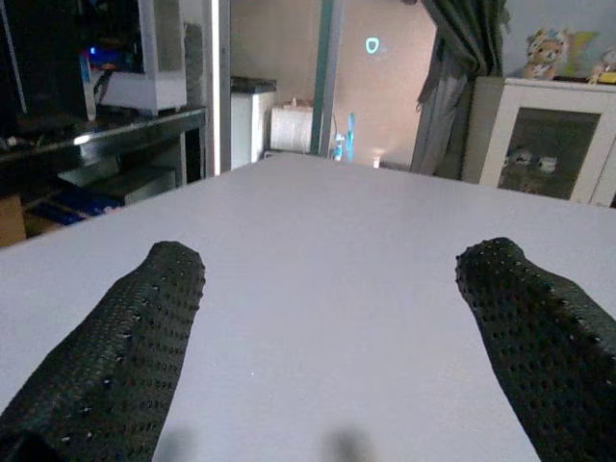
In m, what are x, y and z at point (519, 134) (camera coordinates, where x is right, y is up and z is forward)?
(0.608, 0.265, 1.096)

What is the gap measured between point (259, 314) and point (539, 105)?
109.4 cm

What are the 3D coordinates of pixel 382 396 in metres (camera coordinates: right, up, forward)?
(0.042, -0.092, 0.211)

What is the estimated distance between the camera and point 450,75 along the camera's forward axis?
4.389 ft

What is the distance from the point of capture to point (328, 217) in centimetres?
47.0

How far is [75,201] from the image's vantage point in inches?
35.05

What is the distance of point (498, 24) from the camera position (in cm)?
120.5

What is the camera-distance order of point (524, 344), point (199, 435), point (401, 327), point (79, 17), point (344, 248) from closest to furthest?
point (524, 344)
point (199, 435)
point (401, 327)
point (344, 248)
point (79, 17)

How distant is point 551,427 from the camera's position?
0.232 ft

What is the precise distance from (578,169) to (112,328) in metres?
1.325

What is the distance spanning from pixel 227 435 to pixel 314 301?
126 mm

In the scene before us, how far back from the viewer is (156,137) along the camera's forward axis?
1010 mm

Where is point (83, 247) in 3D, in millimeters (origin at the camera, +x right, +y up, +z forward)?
(-193, -18, 339)

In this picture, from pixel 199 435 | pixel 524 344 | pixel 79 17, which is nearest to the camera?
pixel 524 344

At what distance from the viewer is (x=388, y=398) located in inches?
8.28

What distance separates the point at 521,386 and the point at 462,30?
1.393 m

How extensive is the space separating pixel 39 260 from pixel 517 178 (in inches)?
47.13

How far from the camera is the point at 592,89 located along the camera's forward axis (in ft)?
3.324

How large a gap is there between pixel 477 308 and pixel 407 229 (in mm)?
367

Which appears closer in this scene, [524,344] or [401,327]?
[524,344]

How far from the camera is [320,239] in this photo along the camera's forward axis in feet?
1.327

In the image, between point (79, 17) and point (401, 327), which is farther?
point (79, 17)

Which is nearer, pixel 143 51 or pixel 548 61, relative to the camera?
pixel 143 51
